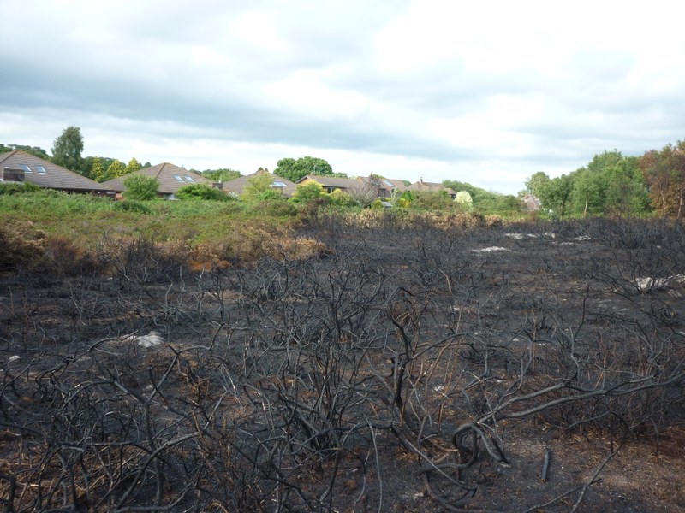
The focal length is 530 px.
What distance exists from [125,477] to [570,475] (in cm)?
287

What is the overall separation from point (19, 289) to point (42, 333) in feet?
10.5

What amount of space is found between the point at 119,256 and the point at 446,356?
826cm

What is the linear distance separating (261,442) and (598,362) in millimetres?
3548

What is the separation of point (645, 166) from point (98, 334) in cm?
4736

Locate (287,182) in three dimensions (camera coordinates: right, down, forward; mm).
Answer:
(-6779, -9091, 64938)

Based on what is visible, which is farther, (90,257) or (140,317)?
(90,257)

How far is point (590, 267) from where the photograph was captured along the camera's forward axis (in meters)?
12.3

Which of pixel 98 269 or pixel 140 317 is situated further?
pixel 98 269

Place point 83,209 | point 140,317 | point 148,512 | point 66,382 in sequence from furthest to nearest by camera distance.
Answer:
point 83,209
point 140,317
point 66,382
point 148,512

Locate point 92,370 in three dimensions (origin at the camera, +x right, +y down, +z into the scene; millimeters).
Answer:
(-2630, 1204, 5574)

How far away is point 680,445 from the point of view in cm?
407

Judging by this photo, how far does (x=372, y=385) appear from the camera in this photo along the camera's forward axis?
5.06 metres

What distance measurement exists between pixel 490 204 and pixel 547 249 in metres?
30.6

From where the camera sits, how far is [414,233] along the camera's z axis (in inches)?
933

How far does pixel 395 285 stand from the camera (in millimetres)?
10641

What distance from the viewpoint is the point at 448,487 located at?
11.4 feet

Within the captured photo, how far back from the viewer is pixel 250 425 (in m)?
4.12

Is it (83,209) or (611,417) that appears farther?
(83,209)

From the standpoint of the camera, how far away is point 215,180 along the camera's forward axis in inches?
2995

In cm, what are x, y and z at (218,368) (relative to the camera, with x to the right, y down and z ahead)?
(-122, 110, 520)

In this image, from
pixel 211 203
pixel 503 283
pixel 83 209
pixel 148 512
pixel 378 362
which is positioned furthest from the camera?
pixel 211 203

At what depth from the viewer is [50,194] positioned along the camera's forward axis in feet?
93.8
